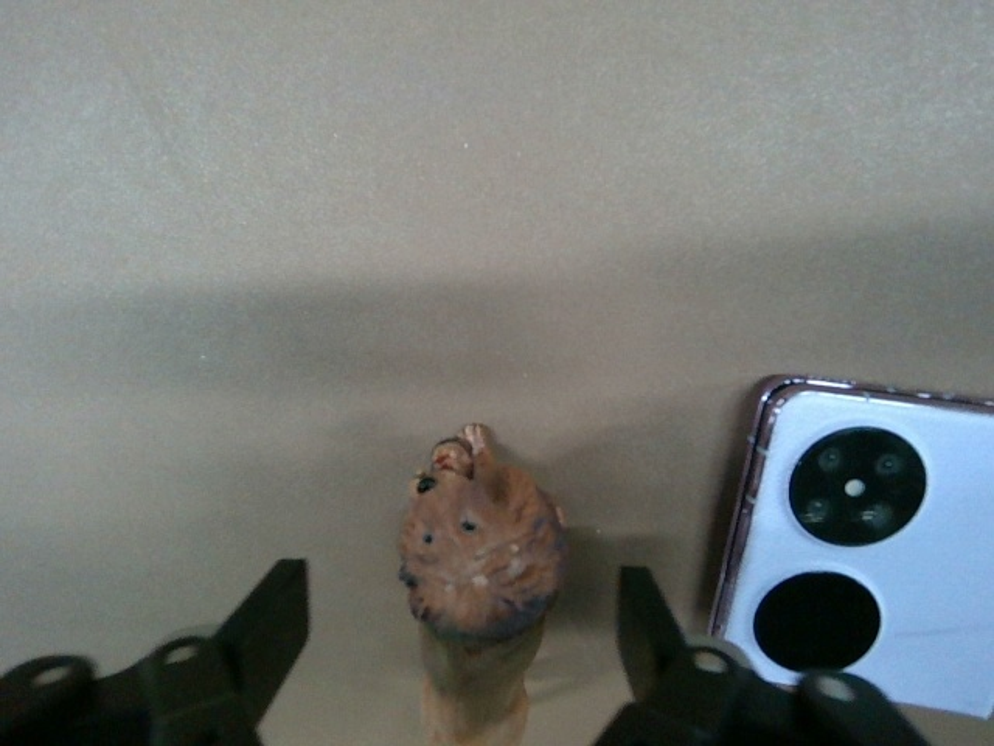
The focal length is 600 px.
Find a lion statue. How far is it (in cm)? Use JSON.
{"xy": [474, 557], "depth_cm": 10.6}
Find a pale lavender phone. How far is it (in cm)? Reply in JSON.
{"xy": [854, 544], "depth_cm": 14.6}
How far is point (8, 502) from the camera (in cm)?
19.8
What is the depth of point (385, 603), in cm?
18.9
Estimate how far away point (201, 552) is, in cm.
19.3
